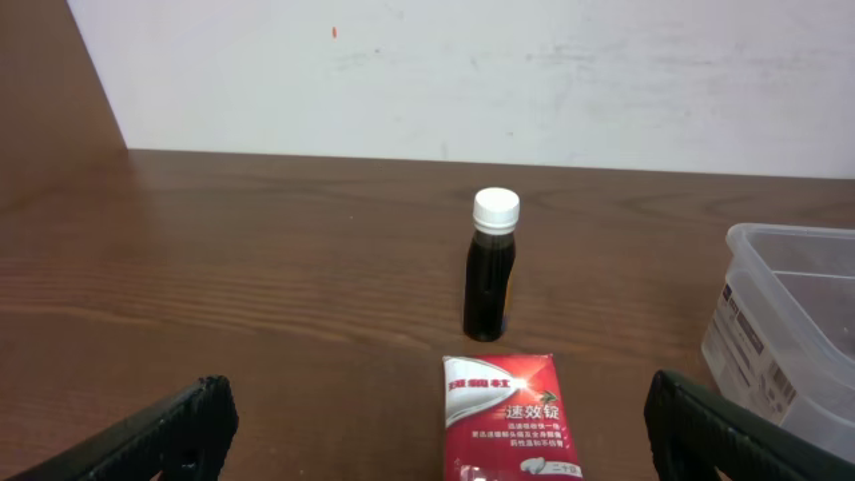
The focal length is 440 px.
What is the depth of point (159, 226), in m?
0.478
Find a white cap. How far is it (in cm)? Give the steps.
Location: (497, 201)
Opposite edges: (496, 187), (496, 234)
Apparent span = 234 - 187 = 47 px
Real span ≈ 3.2 cm
Distance from the camera = focal length * real span / apparent span = 440 * 3.2 / 47 = 30.0 cm
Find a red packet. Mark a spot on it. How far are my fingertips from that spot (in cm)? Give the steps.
Where the fingertips would meet: at (426, 395), depth ≈ 9.5 cm
Red packet: at (509, 438), depth ≈ 22.4 cm
Forward = object depth - fingertip depth = 22.4 - 9.5 = 12.9 cm
Right of the fingertips ≈ 4.2 cm
Down from the fingertips ≈ 6.9 cm
Straight-line distance = sqrt(forward^2 + right^2 + down^2) = sqrt(12.9^2 + 4.2^2 + 6.9^2) = 15.2 cm
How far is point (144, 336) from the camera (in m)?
0.339
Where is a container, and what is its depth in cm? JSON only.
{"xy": [779, 340], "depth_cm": 22.8}
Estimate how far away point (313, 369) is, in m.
0.311
